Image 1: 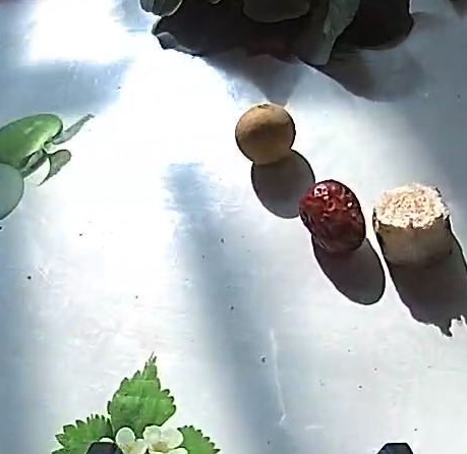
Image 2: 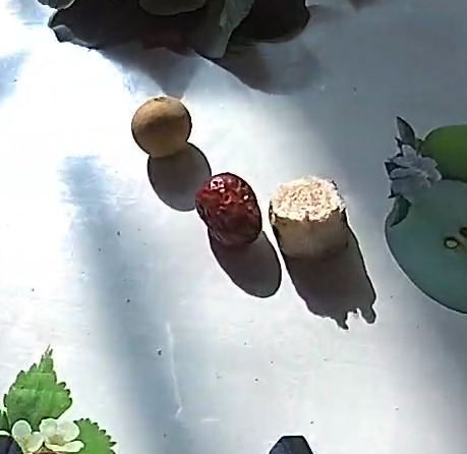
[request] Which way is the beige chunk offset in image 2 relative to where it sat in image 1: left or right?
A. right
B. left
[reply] B.
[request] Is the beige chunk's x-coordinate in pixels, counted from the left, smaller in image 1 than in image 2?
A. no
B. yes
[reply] A.
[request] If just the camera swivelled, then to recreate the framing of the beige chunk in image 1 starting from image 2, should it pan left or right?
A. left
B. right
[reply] A.
